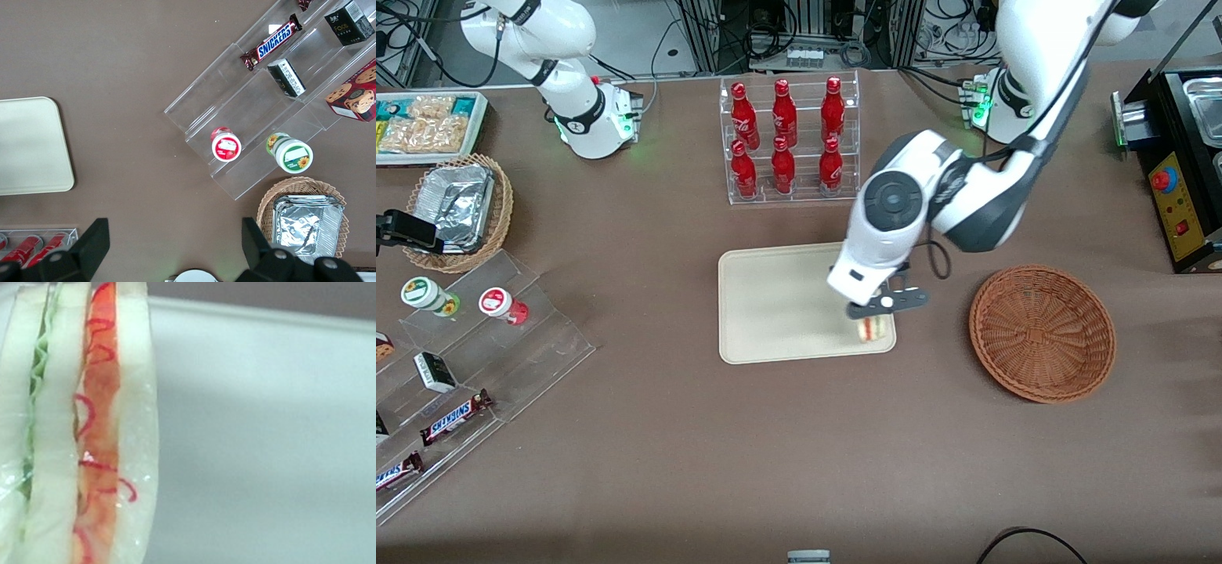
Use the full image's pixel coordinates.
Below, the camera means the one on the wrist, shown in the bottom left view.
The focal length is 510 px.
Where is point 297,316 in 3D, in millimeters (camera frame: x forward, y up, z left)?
(342, 67, -68)

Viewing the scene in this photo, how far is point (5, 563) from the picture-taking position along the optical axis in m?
0.121

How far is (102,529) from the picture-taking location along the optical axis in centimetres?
12.8

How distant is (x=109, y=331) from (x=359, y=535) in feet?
0.950

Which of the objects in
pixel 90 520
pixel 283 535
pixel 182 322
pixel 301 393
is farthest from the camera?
pixel 283 535

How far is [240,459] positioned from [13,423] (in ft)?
0.782

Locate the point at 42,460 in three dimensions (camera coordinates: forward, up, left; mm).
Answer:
(133, -10, 39)

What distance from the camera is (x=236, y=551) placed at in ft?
1.247

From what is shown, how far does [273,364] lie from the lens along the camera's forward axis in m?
0.347

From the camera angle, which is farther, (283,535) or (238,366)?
(283,535)

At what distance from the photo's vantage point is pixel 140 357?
159 millimetres

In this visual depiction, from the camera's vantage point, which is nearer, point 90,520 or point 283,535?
point 90,520

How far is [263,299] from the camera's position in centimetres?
33.6

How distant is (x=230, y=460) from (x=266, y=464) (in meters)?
0.025

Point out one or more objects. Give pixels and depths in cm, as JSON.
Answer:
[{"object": "sandwich", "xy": [71, 454], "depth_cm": 13.6}, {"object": "tray", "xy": [309, 495], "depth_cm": 37.5}]

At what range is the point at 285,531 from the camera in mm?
380

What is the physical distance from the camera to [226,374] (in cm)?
34.5

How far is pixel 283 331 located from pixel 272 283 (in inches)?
1.20
